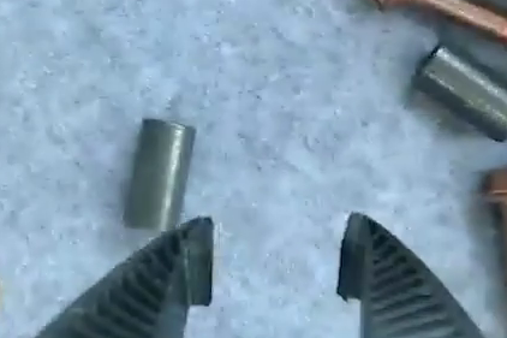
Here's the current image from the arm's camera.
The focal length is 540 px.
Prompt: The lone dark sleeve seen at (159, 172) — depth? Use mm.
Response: 177 mm

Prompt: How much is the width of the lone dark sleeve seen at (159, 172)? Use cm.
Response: 1.8 cm

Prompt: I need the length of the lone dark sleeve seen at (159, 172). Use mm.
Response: 36 mm

